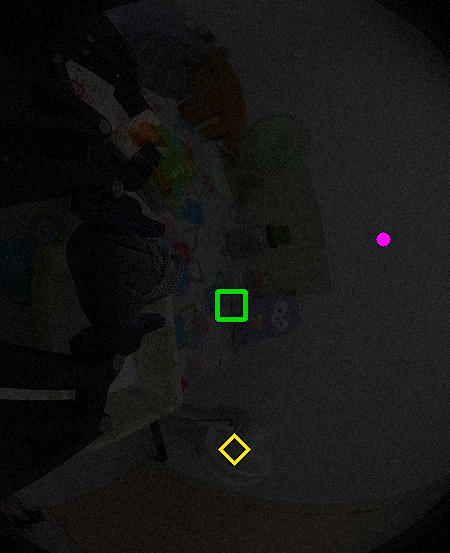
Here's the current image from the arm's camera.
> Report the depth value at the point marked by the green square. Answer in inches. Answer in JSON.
{"estimate_in": 23.7}
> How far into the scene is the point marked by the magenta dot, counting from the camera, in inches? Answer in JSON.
{"estimate_in": 19.6}
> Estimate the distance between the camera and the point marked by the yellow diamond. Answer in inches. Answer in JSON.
{"estimate_in": 20.6}
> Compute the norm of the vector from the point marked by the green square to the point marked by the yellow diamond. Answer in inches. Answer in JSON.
{"estimate_in": 19.5}
